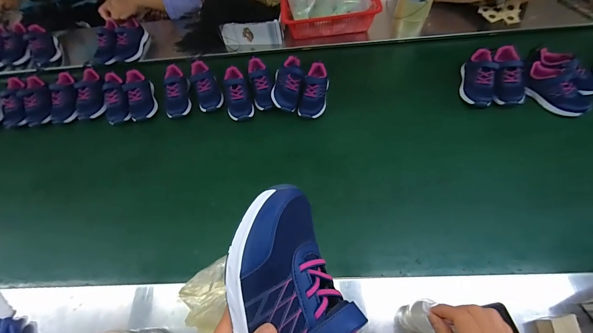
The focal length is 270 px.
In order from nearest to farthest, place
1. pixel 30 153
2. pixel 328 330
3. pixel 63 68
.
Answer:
pixel 328 330, pixel 30 153, pixel 63 68

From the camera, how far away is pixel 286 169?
0.777 m

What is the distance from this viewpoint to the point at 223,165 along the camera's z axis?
814 mm

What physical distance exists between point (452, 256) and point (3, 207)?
1228 mm

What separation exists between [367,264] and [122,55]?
1.070m

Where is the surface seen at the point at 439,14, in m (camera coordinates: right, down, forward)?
(0.540, -0.575, 1.026)

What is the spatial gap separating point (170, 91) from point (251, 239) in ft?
2.559

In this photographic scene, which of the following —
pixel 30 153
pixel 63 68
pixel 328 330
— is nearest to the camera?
pixel 328 330

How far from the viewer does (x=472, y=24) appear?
1022 millimetres

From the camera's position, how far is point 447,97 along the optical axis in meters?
0.862

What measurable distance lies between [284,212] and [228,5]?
98.9 centimetres

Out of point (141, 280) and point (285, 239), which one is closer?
point (285, 239)

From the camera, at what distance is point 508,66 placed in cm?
78.4

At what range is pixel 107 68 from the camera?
0.970m

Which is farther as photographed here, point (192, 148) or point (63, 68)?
point (63, 68)

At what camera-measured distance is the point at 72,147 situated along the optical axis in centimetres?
89.2

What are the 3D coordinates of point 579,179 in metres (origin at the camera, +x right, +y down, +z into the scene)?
(0.784, 0.037, 0.750)

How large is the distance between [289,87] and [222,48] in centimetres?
39.9

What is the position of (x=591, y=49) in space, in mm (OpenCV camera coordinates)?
(957, -380, 880)

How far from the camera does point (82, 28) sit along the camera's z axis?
117.8 cm

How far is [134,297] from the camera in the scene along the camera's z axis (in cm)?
64.9

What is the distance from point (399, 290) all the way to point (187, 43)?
3.679ft

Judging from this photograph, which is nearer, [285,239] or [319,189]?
[285,239]
